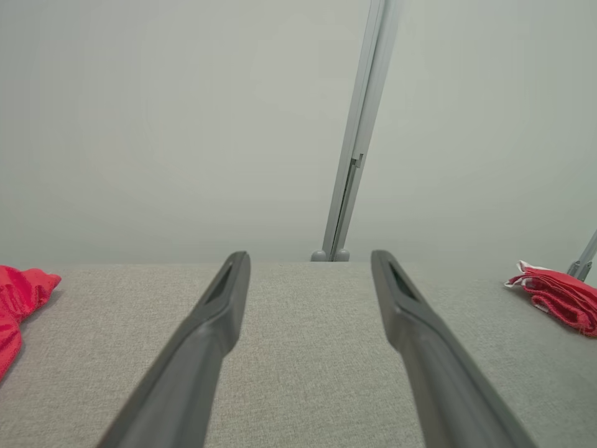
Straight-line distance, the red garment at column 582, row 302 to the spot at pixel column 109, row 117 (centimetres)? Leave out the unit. 82.0
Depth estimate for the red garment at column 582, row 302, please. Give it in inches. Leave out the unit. 15.6
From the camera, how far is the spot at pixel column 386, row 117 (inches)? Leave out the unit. 27.6
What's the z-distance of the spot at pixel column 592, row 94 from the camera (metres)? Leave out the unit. 0.772
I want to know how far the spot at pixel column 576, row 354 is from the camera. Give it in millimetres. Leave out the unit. 353
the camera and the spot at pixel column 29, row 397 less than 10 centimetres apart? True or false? false
